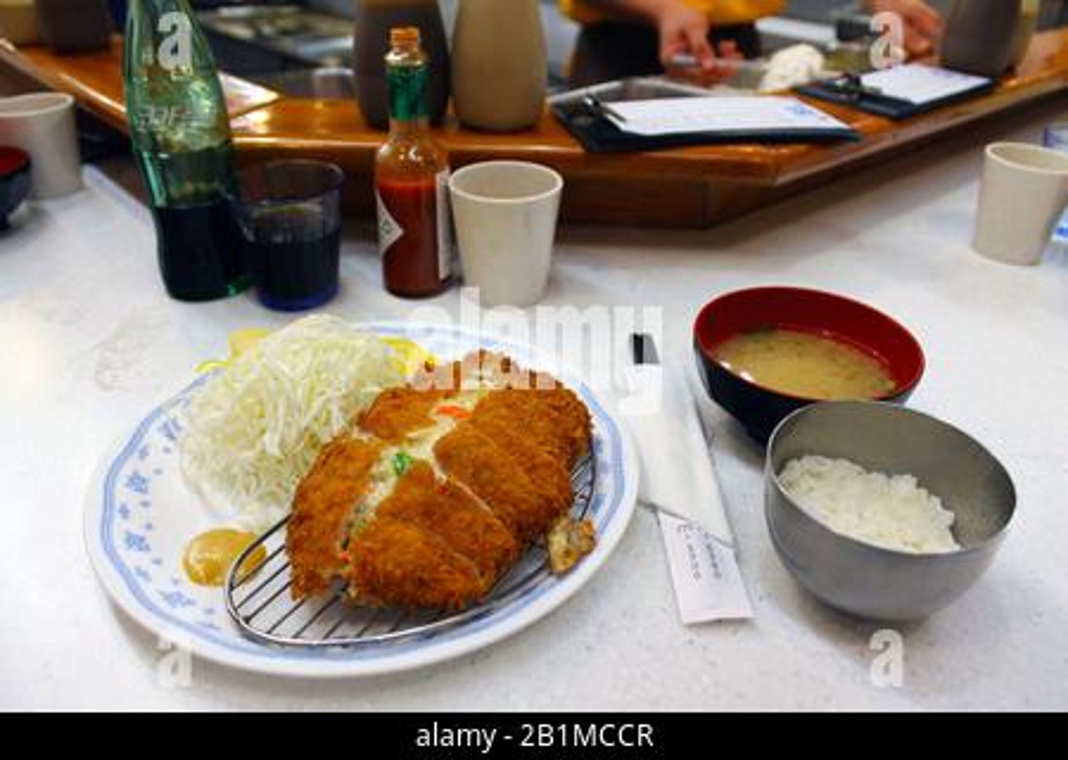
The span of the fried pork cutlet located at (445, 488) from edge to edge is 10cm.
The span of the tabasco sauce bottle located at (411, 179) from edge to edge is 4cm.
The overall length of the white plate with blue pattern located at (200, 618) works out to 24cm.
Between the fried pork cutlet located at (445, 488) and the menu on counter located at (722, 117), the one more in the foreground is the fried pork cutlet.
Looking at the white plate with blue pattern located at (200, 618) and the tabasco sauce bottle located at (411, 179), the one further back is the tabasco sauce bottle.
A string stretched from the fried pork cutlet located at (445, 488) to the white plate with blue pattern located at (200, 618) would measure 12cm.
